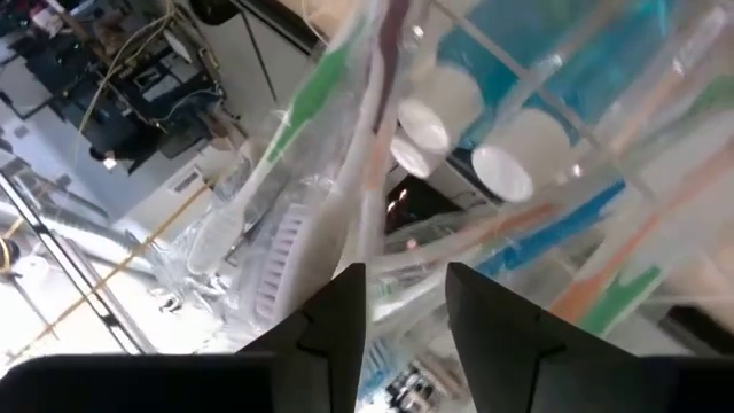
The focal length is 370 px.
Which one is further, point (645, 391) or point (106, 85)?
point (106, 85)

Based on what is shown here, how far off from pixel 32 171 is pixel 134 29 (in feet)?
5.520

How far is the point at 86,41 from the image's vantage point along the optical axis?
136.78 inches

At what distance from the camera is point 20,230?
319.7cm

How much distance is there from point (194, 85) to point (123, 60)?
654 millimetres

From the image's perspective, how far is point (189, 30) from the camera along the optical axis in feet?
11.497

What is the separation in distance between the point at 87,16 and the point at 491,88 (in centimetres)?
471.0

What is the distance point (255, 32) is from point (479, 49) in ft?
9.390

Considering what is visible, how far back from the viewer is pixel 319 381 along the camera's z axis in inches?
2.08

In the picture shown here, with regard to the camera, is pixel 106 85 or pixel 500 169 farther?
pixel 106 85

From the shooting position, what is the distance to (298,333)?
0.213ft

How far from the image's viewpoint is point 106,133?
11.680 ft

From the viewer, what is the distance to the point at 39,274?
10.134 feet

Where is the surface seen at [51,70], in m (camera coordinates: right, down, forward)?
(-3.013, -1.319, 3.471)

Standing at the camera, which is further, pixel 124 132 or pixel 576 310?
pixel 124 132

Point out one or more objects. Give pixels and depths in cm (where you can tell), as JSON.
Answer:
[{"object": "small blue white-capped tubes", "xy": [567, 86], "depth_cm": 10.8}, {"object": "small clear plastic cup", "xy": [442, 109]}, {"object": "thin pastel-handled toothbrushes", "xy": [327, 79], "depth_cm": 14.3}]

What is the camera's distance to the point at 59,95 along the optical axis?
3.495 meters

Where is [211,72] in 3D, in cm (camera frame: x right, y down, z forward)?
(-166.4, -144.2, 387.7)
